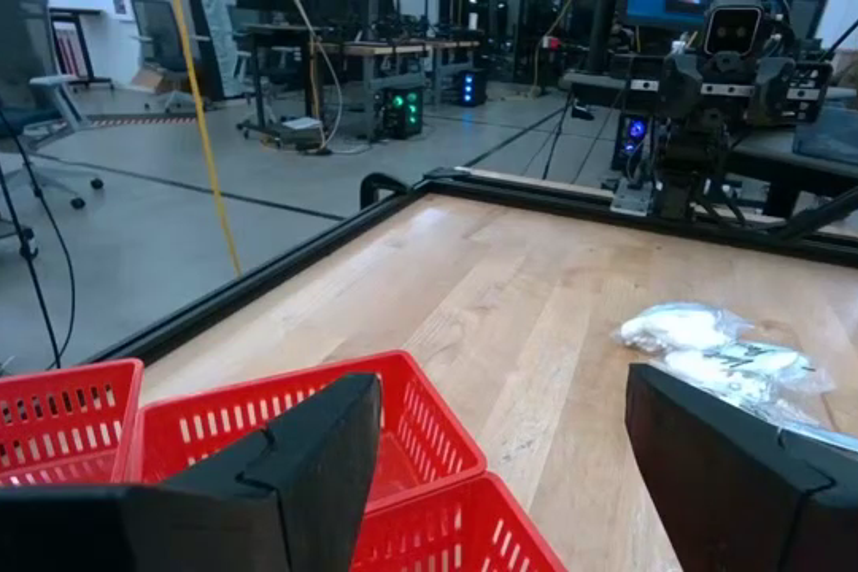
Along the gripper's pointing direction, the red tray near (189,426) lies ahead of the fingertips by 14 cm.
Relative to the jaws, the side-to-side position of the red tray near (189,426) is 16 cm to the left.
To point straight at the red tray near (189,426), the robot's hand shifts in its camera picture down.
